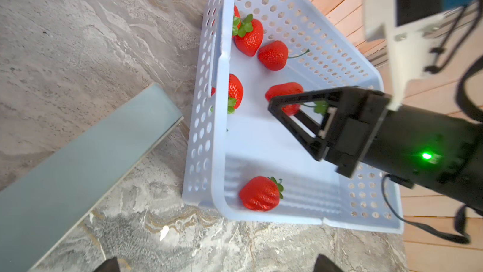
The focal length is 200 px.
[INFO] fingertip distance (the container near column 243, row 146): 172 millimeters
[INFO] the strawberry near column 261, row 196 horizontal side vs hand: right
[INFO] gripper advance to level with the strawberry near column 261, row 196: 108 millimeters
